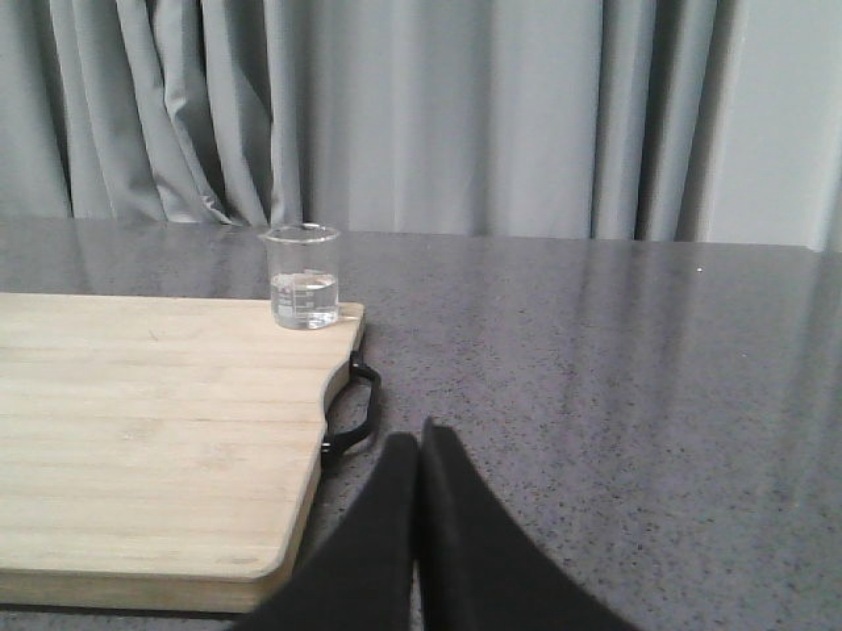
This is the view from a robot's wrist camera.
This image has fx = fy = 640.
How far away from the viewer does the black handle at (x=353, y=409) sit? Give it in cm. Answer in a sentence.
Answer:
It's about 35.6 cm away.
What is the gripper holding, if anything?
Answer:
nothing
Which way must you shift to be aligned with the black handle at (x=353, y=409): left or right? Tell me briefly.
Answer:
From what I can see, left.
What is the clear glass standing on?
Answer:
a wooden board
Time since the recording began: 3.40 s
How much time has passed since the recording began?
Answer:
3.40 s have passed since the recording began.
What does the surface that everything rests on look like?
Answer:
It is a dark grey, speckled surface.
